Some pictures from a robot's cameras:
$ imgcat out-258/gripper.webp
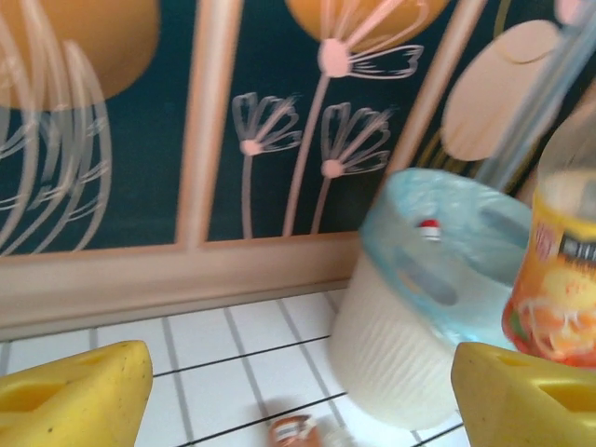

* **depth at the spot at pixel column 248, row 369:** 0.54 metres.
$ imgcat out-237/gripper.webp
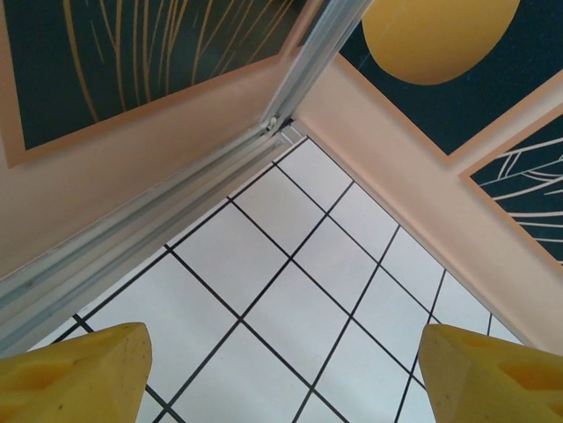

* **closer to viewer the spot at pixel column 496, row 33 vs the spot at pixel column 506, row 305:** The spot at pixel column 496, row 33.
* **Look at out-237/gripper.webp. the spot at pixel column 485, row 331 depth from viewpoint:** 0.51 metres.
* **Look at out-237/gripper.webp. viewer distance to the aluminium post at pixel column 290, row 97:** 0.55 metres.
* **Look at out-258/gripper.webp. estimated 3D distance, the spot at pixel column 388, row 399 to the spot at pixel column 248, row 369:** 0.20 metres.
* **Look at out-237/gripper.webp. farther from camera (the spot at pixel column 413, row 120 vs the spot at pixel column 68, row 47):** The spot at pixel column 413, row 120.
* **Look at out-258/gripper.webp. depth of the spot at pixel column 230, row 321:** 0.60 metres.
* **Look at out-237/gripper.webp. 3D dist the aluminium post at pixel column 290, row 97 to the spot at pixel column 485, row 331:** 0.46 metres.
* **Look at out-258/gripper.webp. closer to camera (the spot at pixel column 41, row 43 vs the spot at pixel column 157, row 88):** The spot at pixel column 41, row 43.
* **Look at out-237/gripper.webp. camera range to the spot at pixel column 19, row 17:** 0.16 metres.
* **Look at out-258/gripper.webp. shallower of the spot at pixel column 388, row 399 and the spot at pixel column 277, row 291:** The spot at pixel column 388, row 399.
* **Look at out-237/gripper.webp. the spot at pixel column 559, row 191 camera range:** 0.44 metres.
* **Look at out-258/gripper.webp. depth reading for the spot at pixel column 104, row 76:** 0.39 metres.
